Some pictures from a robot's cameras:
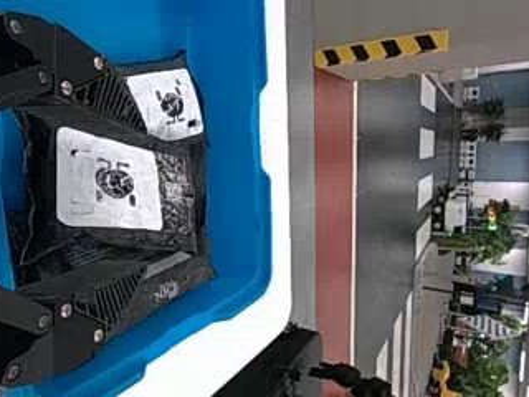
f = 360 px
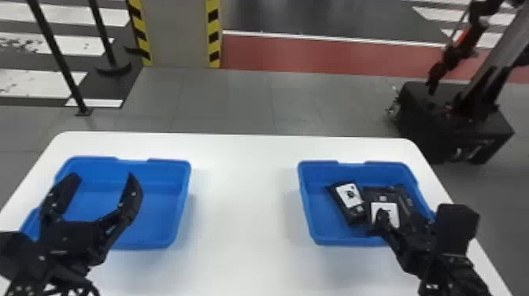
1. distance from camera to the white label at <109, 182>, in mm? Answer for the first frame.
243 millimetres.
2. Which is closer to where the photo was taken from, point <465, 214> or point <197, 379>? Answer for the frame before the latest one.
Point <197, 379>.
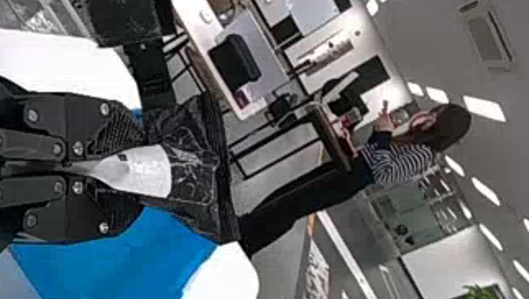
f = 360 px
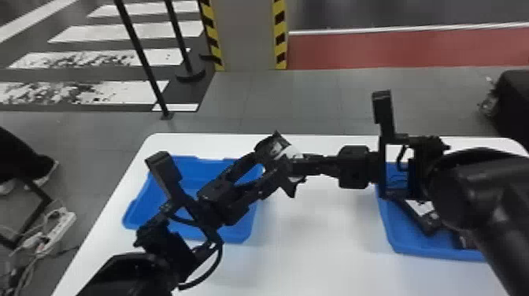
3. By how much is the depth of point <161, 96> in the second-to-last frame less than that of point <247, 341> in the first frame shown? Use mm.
207 millimetres.
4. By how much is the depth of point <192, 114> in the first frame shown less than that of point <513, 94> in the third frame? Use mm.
3481 millimetres.
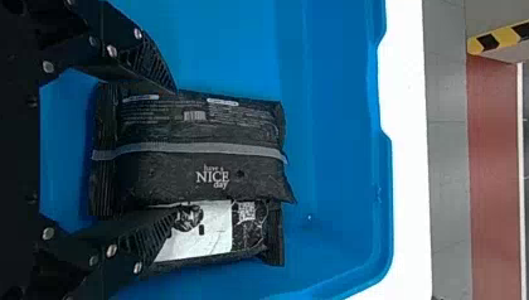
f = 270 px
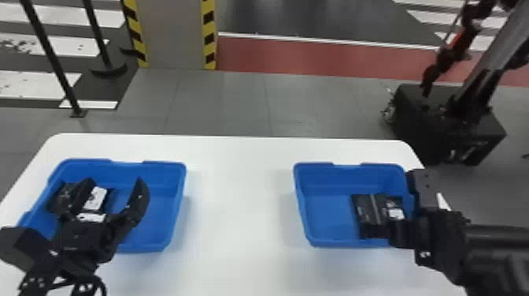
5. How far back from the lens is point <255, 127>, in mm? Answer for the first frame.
345 millimetres.
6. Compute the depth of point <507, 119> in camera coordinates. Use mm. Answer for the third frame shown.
4153 millimetres.
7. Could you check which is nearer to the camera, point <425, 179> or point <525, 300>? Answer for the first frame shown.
Point <525, 300>.
